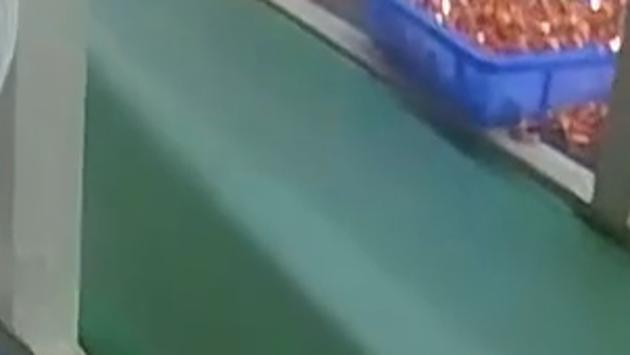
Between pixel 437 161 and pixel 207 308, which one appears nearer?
pixel 207 308

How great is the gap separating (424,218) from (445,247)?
0.115 feet

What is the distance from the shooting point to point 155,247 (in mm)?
812

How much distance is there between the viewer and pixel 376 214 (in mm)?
1013

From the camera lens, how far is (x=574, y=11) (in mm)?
1205

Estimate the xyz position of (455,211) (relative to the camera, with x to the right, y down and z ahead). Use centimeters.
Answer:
(10.1, 2.4, 94.4)

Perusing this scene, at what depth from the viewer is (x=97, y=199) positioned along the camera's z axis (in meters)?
0.845

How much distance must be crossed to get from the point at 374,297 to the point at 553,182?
162 mm

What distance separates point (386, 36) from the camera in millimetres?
1195

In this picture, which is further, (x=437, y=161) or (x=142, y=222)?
(x=437, y=161)

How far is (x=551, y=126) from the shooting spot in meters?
1.040

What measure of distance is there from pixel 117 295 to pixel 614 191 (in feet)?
1.132

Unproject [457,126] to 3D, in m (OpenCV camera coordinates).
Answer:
(0.117, -0.043, 1.078)

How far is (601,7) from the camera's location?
47.55 inches

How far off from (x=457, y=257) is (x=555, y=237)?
71 mm

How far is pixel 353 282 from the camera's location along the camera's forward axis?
1028 millimetres

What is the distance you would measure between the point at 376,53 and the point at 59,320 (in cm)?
56.5

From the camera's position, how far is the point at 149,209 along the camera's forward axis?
828 millimetres

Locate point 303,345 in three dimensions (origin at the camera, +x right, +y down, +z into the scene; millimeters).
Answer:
(-7, 95, 744)

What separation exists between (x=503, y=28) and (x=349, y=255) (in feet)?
0.934
